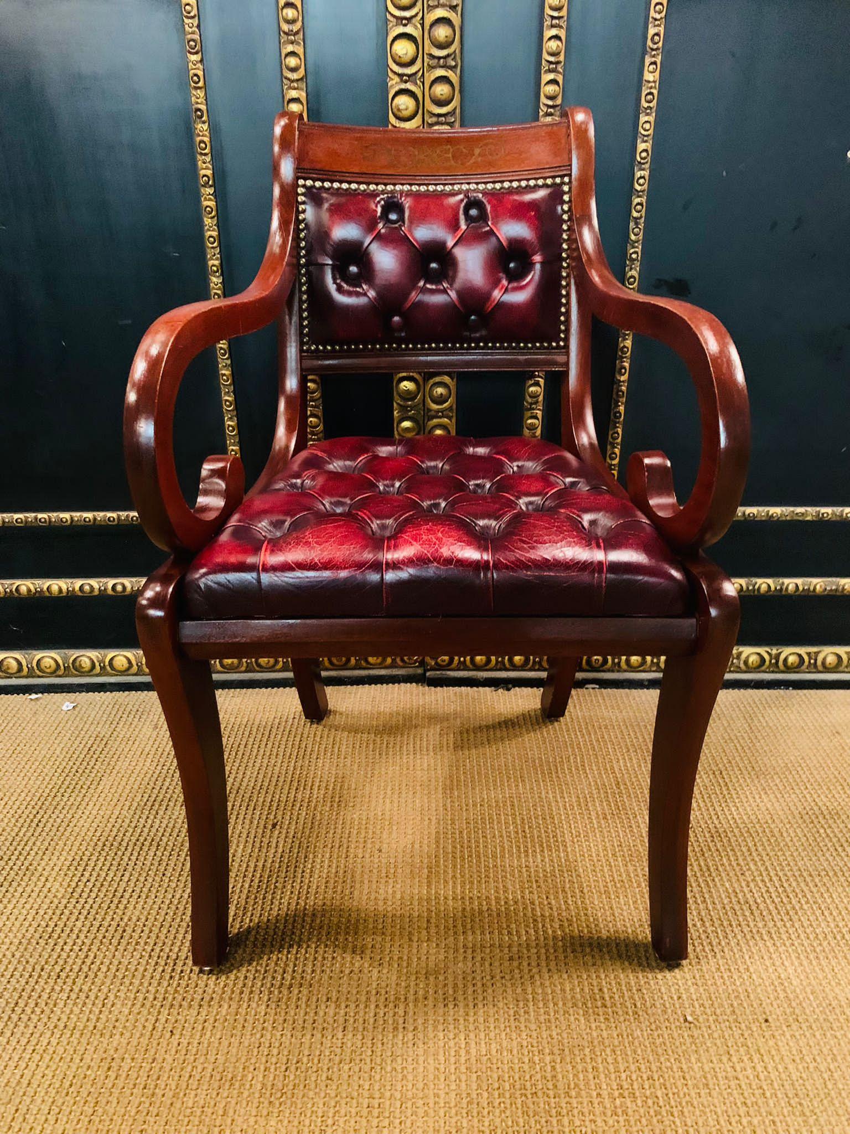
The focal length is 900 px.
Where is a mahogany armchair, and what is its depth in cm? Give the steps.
Location: (438, 496)
Edges: (213, 965), (444, 135)
Span in the image = √((444 - 213)² + (965 - 135)²) = 862 px
Actual span ≈ 91.5 cm
Depth = focal length × actual span / span in the image = 900 × 91.5 / 862 = 95.5 cm
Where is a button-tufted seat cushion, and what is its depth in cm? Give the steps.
Location: (435, 537)
Edges: (194, 561), (659, 537)
Span in the image = √((659 - 194)² + (561 - 537)²) = 466 px
Actual span ≈ 45.1 cm
Depth = focal length × actual span / span in the image = 900 × 45.1 / 466 = 87.1 cm
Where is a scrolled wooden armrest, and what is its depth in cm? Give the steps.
Location: (698, 360)
Edges: (569, 111), (722, 533)
Span in the image = √((722 - 569)² + (533 - 111)²) = 449 px
Actual span ≈ 43.2 cm
Depth = focal length × actual span / span in the image = 900 × 43.2 / 449 = 86.6 cm
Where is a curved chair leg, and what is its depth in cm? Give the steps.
Location: (683, 754)
Edges: (656, 952), (711, 563)
Span in the image = √((711 - 656)² + (952 - 563)²) = 393 px
Actual span ≈ 40.3 cm
Depth = focal length × actual span / span in the image = 900 × 40.3 / 393 = 92.3 cm
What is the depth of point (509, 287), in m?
1.256
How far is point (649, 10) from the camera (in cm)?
126.6
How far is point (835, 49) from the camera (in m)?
1.293
